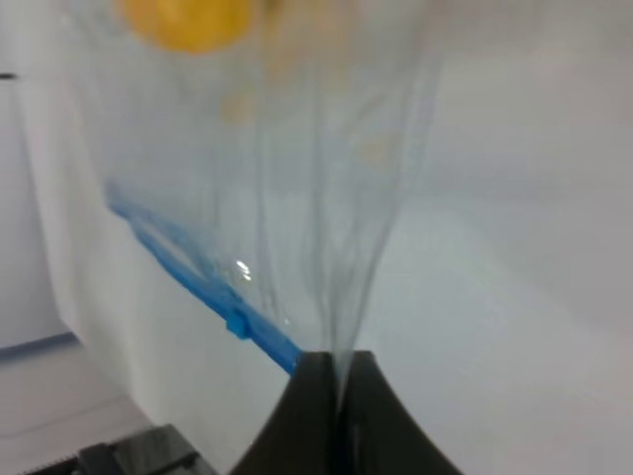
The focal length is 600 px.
Query: Camera-wise, the point at 598,315 or the point at 338,146, which is closer?
Result: The point at 598,315.
Query: For this image, determine the depth of the point at 192,353. Give it in millimeters.
Result: 432 mm.
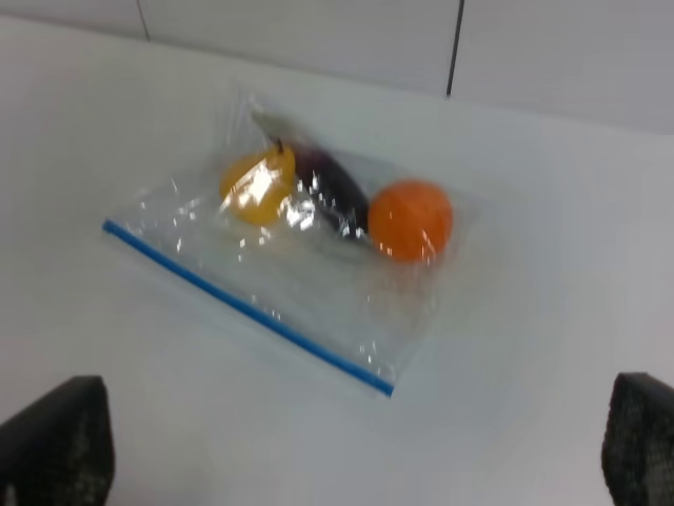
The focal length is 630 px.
Query: Camera-wise, the point at 260,35 or the bag at pixel 305,285, which is closer?
Result: The bag at pixel 305,285.
Query: For this image, determine the depth of the zipper strip at pixel 242,307. Give it in millimeters.
Result: 535 mm.
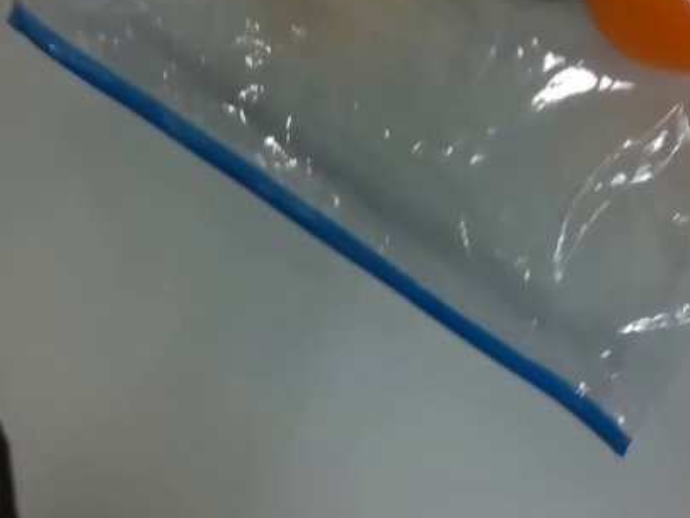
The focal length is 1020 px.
Query: Camera-wise, the bag at pixel 399,138 or the point at 619,9, which is closer?
Result: The point at 619,9.
Query: For this image, determine the depth of the point at 517,360. Give it in millimeters.
Result: 390 mm.
